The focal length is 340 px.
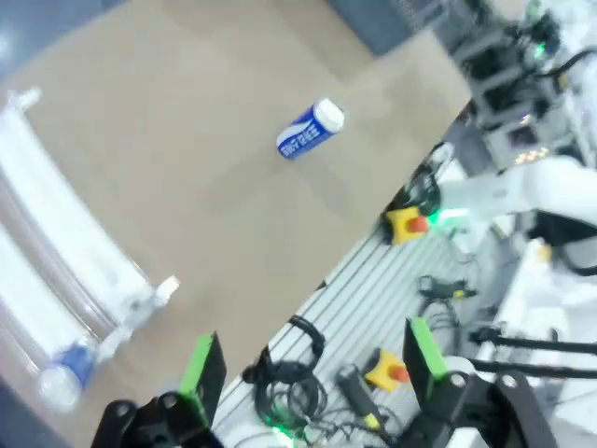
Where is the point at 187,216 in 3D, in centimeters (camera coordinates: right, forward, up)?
(-16.7, 46.0, 3.6)

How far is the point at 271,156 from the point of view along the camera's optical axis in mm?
530

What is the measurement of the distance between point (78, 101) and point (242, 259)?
0.35m

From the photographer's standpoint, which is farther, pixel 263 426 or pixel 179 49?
pixel 263 426

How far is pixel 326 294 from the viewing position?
0.72 m

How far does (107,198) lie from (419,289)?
75.2 centimetres

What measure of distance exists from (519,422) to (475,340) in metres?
0.99

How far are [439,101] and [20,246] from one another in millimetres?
913

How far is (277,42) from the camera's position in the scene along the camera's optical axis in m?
0.55

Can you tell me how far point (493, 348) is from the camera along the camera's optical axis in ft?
2.80

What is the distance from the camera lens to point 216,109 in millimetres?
489

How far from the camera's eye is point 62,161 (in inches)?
14.71

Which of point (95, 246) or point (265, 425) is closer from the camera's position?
point (95, 246)

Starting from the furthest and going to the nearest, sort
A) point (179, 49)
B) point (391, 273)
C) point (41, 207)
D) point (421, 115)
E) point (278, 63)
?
1. point (391, 273)
2. point (421, 115)
3. point (278, 63)
4. point (179, 49)
5. point (41, 207)

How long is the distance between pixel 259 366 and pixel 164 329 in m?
0.24

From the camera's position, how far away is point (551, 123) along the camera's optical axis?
2037 millimetres

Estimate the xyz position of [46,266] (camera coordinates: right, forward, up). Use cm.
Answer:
(-34.5, 35.6, -3.3)

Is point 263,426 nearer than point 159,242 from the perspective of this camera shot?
No

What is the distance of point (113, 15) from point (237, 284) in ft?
1.63

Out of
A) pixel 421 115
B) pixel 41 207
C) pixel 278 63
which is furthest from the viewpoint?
pixel 421 115

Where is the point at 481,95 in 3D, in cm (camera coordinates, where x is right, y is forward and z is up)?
(152.2, 244.9, 125.8)

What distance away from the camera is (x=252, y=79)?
52.0cm

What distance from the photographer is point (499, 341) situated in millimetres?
810
